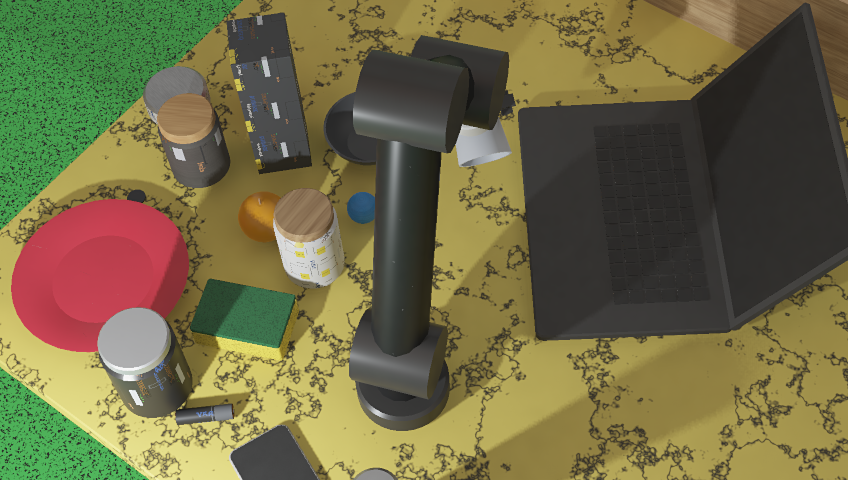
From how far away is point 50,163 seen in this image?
251.1cm

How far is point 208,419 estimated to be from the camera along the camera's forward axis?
1.485m

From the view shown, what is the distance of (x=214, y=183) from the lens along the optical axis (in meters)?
1.667

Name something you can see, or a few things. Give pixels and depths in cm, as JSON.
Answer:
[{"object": "laptop", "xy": [687, 199], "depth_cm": 161.6}, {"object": "sponge", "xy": [245, 319], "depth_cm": 152.4}]

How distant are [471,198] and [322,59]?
30.8 cm

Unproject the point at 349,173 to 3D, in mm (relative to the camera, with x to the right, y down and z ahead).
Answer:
(-96, -86, 1675)

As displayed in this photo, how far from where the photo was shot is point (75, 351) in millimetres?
1534

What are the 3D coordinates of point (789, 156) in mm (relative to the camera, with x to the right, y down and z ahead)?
(423, -97, 1503)

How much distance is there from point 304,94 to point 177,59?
968 millimetres

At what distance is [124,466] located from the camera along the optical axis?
7.116ft

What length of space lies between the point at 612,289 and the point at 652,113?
0.892 feet

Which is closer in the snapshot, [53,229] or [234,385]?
[234,385]

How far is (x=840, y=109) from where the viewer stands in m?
1.695

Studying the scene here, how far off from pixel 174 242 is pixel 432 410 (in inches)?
15.78

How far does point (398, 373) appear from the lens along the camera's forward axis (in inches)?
54.81

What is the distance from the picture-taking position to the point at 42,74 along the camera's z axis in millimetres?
2632

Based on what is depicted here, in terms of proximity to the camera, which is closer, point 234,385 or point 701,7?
point 234,385
